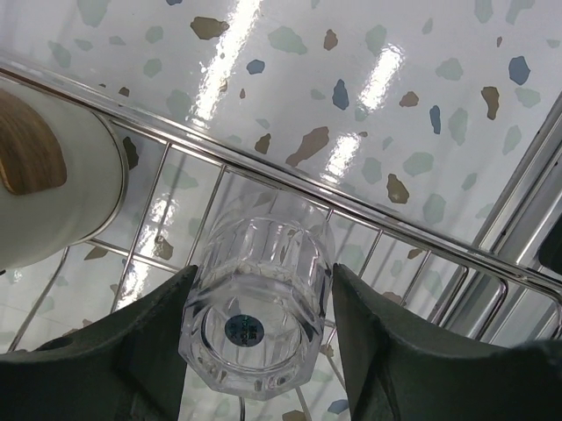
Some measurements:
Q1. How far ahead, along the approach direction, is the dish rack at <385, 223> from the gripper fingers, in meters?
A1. 0.056 meters.

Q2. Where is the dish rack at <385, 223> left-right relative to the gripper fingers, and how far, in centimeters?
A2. I'd say 6.9 centimeters to the right.

